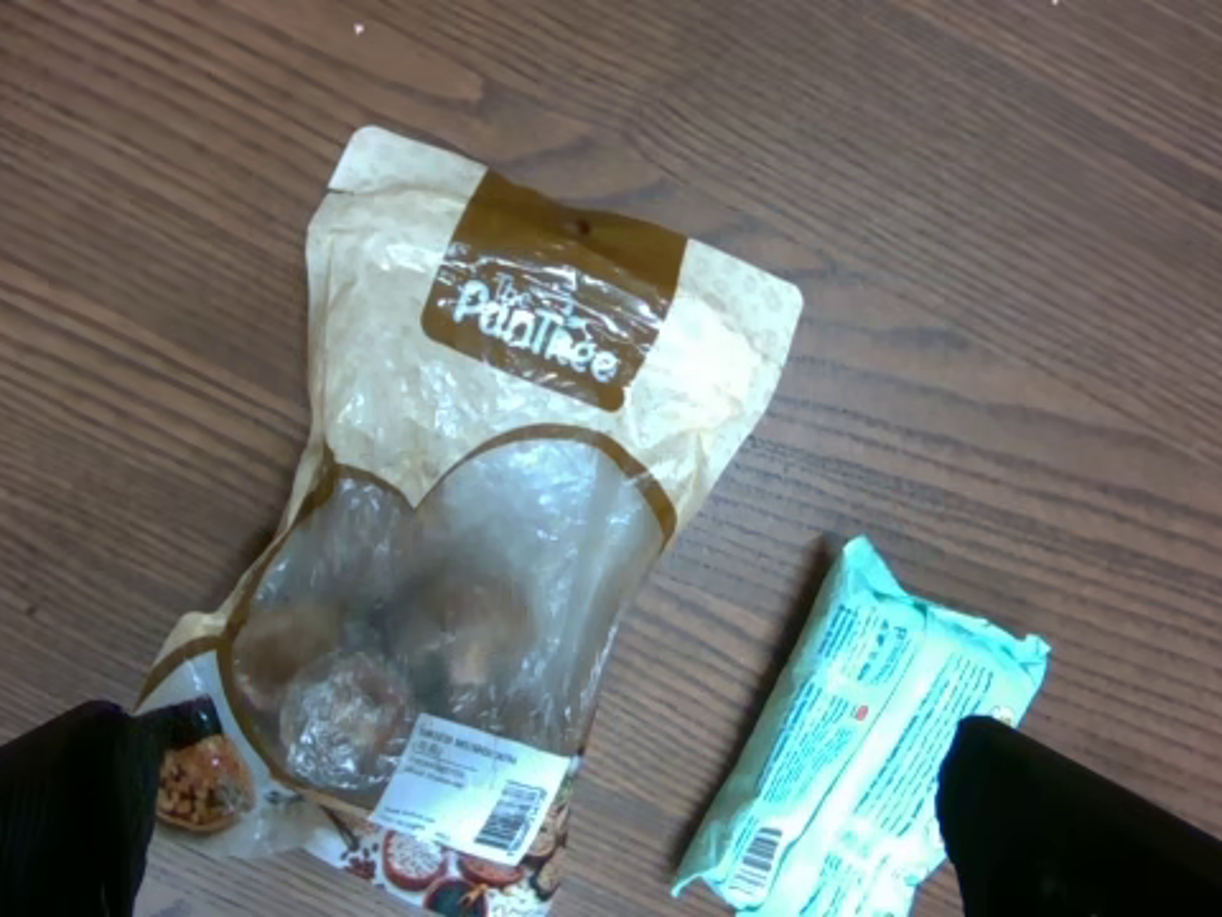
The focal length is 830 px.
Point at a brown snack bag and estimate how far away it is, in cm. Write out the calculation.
Location: (551, 345)
Endpoints: (342, 867), (577, 213)
Size in the image = √((577 - 342)² + (867 - 213)²) = 695 px
Actual size ≈ 20.9 cm
Distance from the camera = focal length · actual size / size in the image = 830 · 20.9 / 695 = 25.0 cm
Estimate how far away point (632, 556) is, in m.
0.259
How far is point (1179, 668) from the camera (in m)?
0.292
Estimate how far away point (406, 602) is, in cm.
23.5
